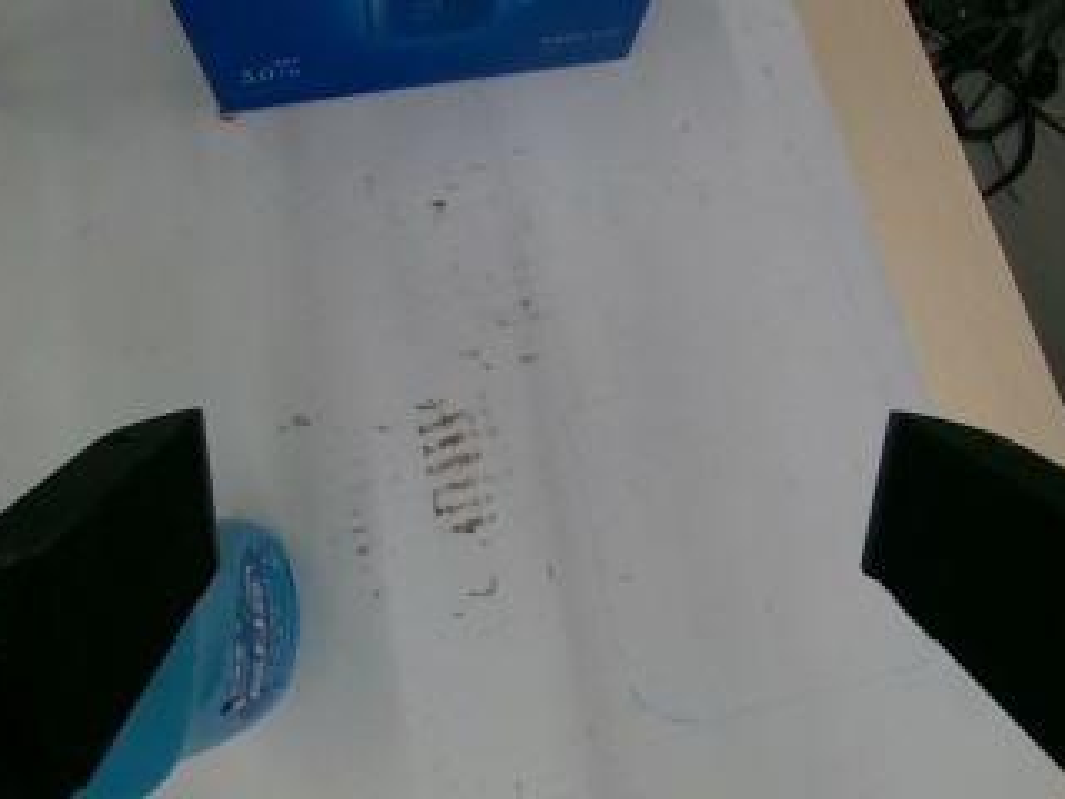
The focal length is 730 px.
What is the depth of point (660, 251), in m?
0.412
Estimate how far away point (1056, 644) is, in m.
0.070
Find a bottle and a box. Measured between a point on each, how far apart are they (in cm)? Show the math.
Bottle: pixel (241, 640), depth ≈ 26.1 cm
Box: pixel (417, 41), depth ≈ 39.1 cm
Difference across the image ≈ 28.7 cm
Depth difference = 39.1 - 26.1 = 13.0 cm
Straight-line distance = sqrt(difference across the image^2 + depth difference^2) = sqrt(28.7^2 + 13.0^2) = 31.5 cm
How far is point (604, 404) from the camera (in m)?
0.390
